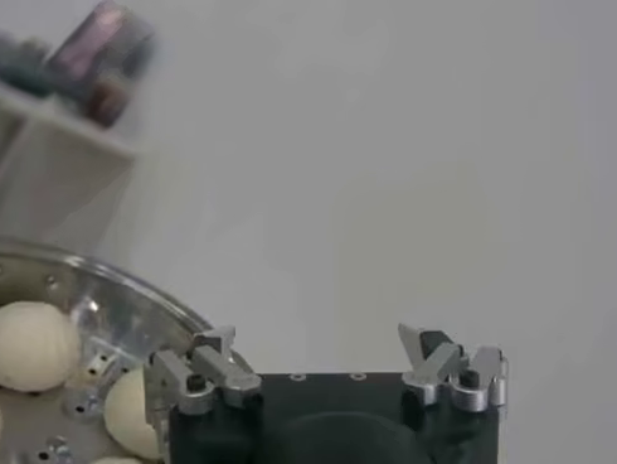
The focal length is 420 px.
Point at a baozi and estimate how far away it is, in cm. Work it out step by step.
Location: (20, 343)
Endpoints: (25, 301), (25, 392)
Span in pixels = 392 - 301 = 91 px
Physical span: about 6.7 cm
Depth = focal length * physical span / span in pixels = 420 * 6.7 / 91 = 30.9 cm
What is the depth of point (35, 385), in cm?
30.5
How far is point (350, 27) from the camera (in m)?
0.695
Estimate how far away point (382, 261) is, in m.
0.563
